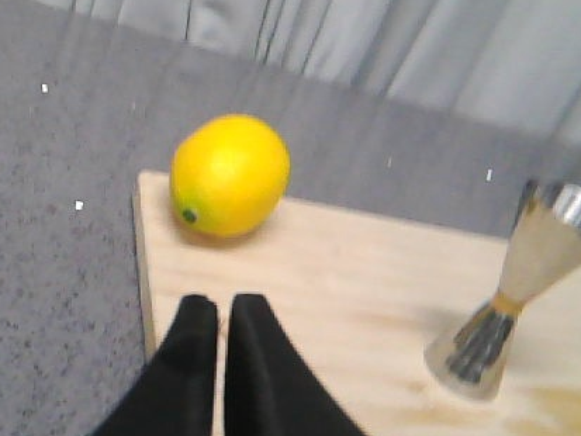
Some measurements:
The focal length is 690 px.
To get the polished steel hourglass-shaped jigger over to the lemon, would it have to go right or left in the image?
left

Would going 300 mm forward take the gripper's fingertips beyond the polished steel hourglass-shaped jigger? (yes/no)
yes

